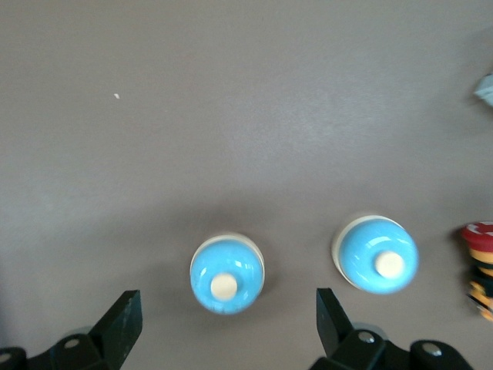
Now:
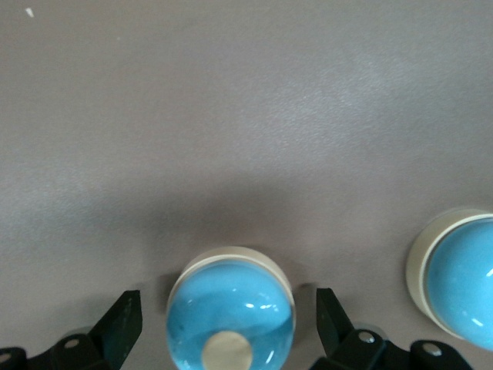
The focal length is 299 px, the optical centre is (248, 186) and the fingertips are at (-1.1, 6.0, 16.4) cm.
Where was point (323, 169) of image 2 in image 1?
[283, 188]
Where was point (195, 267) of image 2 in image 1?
[207, 244]
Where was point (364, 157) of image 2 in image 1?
[307, 182]
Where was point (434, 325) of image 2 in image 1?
[347, 282]
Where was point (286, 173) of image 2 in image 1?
[261, 190]
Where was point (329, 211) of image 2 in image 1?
[286, 213]
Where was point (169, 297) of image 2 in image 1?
[190, 262]
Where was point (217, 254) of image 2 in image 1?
[220, 236]
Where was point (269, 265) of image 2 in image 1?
[250, 243]
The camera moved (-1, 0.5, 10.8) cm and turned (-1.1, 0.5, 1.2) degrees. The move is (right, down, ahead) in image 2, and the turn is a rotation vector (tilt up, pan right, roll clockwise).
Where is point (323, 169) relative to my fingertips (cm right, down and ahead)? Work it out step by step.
Same point in image 1: (283, 188)
Lens distortion: small
Corrected for the turn = (283, 188) rotated by (1.1, -0.5, -1.2) degrees = (280, 182)
Disparity in x = 280 - 323 = -43 px
Pixels from centre = 280 - 248 = 32 px
Depth = (focal length * move right - pixels from centre * move ahead) / disparity = (299 * (-1) - 32 * 10.8) / (-43) = (-299 - 345.6) / (-43) = -644.6 / (-43) = 15.0 cm
Right of the camera = (x - centre x) * depth / focal length = (323 - 248) * 15.0 / 299 = 3.8 cm
Down from the camera = (y - centre y) * depth / focal length = (169 - 186) * 15.0 / 299 = -0.9 cm
Offset = (right, down, depth) - fingertips = (3.8, -0.9, 15.0) - (-1.1, 6.0, 16.4) = (4.9, -6.9, -1.4) cm
Between the fingers? no
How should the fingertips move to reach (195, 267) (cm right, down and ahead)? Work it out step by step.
Same point in image 1: (207, 244)
Lens distortion: small
Corrected for the turn = (207, 244) rotated by (1.1, -0.5, -1.2) degrees = (206, 239)
Disparity in y = 239 - 267 = -28 px
Pixels from centre = 239 - 186 = 53 px
Depth = (focal length * move down - pixels from centre * move ahead) / disparity = (299 * 0.5 - 53 * 10.8) / (-28) = (149.5 - 572.4) / (-28) = -422.9 / (-28) = 15.1 cm
Right of the camera = (x - centre x) * depth / focal length = (195 - 248) * 15.1 / 299 = -2.7 cm
Down from the camera = (y - centre y) * depth / focal length = (267 - 186) * 15.1 / 299 = 4.1 cm
Offset = (right, down, depth) - fingertips = (-2.7, 4.1, 15.1) - (-1.1, 6.0, 16.4) = (-1.6, -1.9, -1.3) cm
Between the fingers? no
